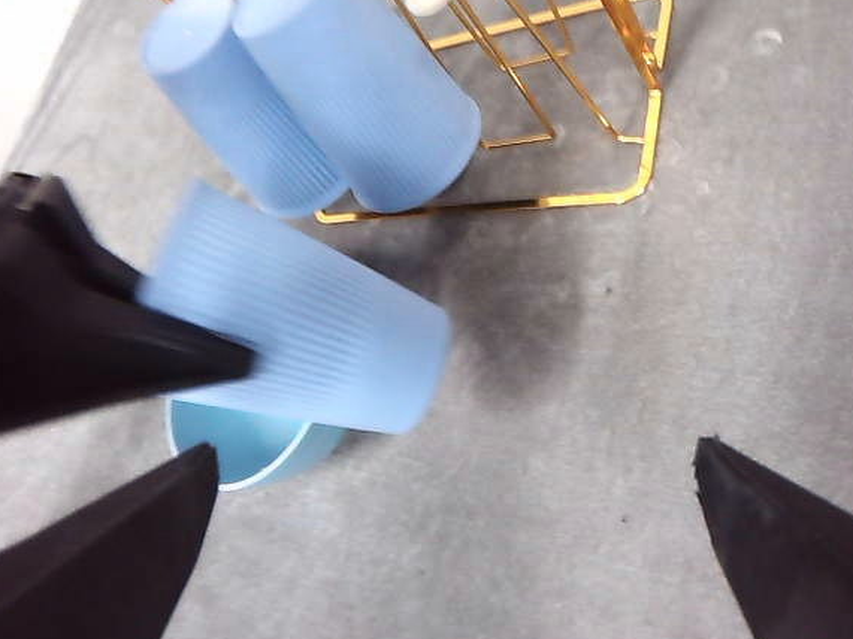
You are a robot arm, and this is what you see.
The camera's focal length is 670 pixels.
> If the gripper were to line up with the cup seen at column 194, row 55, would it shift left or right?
Hmm, left.
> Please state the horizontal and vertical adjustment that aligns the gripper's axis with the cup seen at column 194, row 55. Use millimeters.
Move the gripper 123 millimeters to the left and 65 millimeters up.
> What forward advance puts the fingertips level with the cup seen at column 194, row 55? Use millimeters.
232 millimeters ahead.
